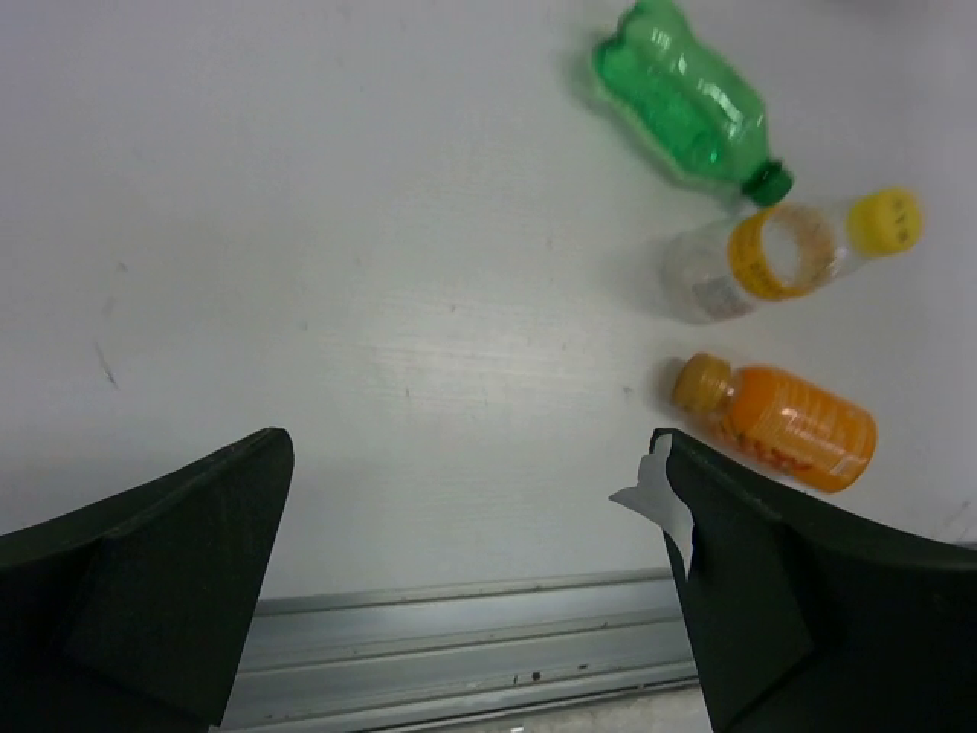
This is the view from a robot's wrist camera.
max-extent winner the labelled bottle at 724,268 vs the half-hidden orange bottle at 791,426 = the labelled bottle
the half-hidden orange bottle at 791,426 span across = 2 inches
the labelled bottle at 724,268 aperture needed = 2 inches
